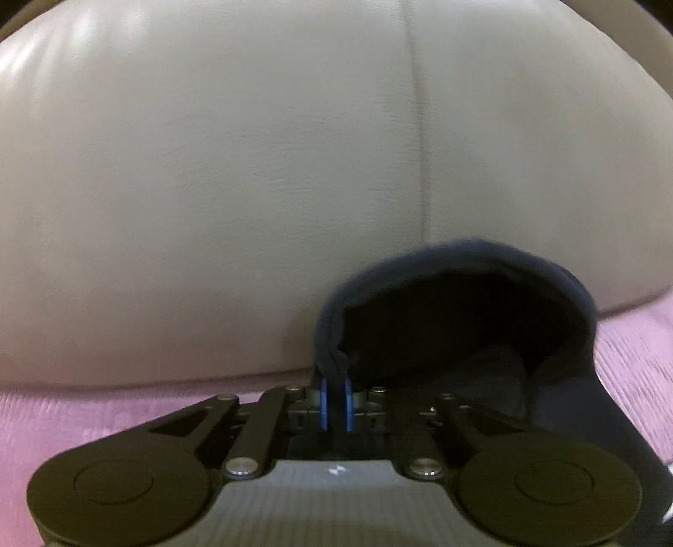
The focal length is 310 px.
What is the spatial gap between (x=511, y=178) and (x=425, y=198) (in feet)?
0.200

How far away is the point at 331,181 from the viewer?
14.0 cm

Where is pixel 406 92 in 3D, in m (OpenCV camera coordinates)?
(0.033, -0.098, 0.128)

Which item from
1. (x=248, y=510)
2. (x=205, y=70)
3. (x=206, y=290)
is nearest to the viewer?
(x=248, y=510)

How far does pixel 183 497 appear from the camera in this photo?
4.5 cm

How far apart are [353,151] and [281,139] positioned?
0.111 ft

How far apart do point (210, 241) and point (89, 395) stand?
0.194m

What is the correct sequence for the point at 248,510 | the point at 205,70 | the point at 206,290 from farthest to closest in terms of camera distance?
the point at 206,290
the point at 205,70
the point at 248,510

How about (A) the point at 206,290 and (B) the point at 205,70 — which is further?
(A) the point at 206,290

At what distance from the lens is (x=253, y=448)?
0.211 ft

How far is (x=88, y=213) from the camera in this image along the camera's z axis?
117 millimetres

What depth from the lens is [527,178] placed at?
16.0 centimetres

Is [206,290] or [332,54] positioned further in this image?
[206,290]

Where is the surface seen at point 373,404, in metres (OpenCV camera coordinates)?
(0.011, 0.037, 0.101)

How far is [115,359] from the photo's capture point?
159 millimetres

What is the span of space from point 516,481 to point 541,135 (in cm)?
19.3

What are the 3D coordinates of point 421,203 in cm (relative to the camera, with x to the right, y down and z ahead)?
(4.2, -4.6, 15.4)

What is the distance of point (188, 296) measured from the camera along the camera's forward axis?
149 millimetres

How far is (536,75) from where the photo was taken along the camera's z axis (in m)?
0.132

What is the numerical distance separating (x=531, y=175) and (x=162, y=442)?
21.8 cm

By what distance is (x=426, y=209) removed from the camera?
0.156 meters

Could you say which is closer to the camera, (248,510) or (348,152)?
(248,510)

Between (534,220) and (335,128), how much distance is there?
139mm
